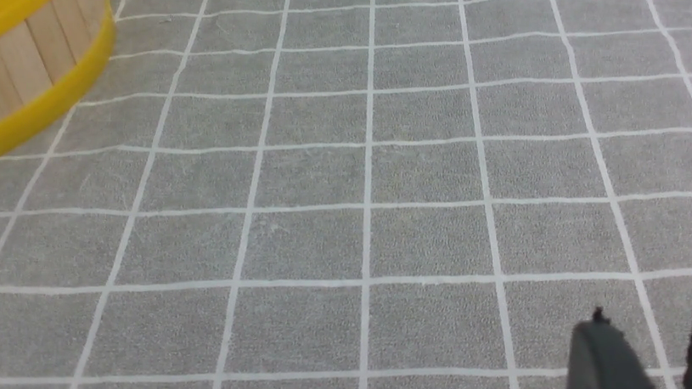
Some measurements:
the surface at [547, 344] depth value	26.0 cm.
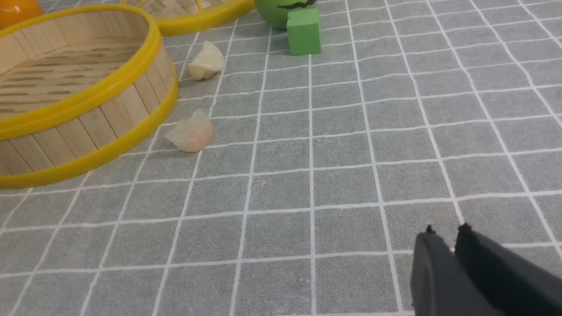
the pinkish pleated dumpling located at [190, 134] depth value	34.3 cm.
